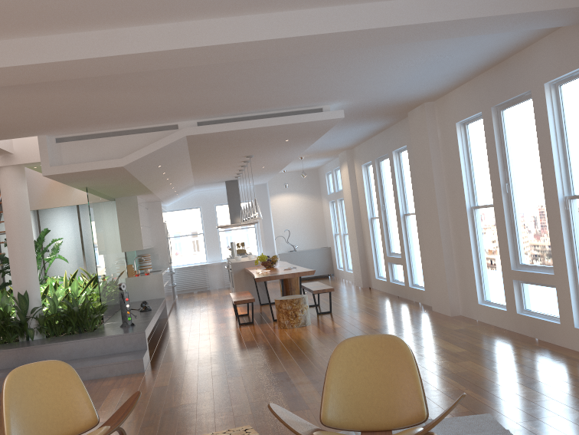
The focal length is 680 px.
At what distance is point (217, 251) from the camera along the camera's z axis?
685 inches

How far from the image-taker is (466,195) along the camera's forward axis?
8.06 m

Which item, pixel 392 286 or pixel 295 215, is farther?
pixel 295 215

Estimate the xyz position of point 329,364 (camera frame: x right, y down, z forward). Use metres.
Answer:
(0.22, 0.80, 3.71)

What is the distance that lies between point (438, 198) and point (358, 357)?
17.2ft

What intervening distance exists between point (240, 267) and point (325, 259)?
4.54m

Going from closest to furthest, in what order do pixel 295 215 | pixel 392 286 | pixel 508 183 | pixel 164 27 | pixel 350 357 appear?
pixel 350 357 → pixel 164 27 → pixel 508 183 → pixel 392 286 → pixel 295 215

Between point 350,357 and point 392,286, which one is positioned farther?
point 392,286

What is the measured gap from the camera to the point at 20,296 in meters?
8.16

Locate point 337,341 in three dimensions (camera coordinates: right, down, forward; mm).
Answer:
(550, 1423, 7853)

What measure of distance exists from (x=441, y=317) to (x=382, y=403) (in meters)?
5.32

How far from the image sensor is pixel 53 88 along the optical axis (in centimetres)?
534

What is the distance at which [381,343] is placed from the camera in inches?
147

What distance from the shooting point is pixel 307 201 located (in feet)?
56.4

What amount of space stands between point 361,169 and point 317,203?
4.47 metres

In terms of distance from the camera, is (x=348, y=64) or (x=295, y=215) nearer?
(x=348, y=64)

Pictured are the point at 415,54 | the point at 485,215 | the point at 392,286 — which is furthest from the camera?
the point at 392,286

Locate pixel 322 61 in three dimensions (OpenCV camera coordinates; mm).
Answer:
(275, -1293, 5697)

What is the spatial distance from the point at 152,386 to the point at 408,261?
5.32m

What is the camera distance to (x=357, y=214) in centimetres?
1335

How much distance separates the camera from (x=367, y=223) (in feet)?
42.3

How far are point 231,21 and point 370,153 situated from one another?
778 centimetres

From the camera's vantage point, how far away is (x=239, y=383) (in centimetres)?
623
